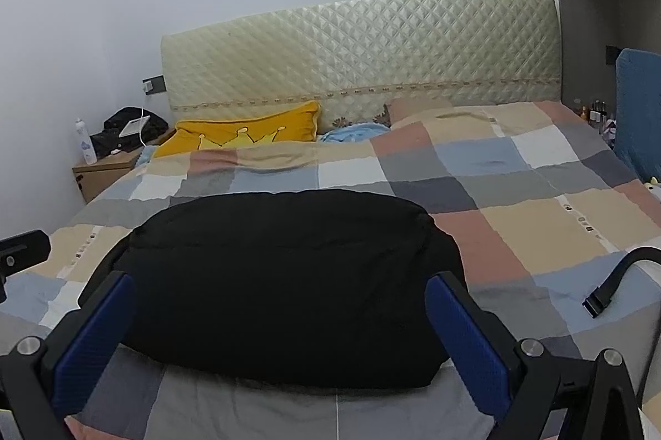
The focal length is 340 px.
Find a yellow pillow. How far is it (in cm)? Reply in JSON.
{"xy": [294, 125], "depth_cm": 122.2}
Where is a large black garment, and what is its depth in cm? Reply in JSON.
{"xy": [301, 288], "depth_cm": 38.5}
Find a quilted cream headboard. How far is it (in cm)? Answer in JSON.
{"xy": [353, 55], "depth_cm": 125.7}
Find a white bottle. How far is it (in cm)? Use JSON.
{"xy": [84, 140], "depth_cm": 139.3}
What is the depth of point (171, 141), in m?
1.347
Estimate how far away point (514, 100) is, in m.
1.115
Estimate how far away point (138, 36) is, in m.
1.557
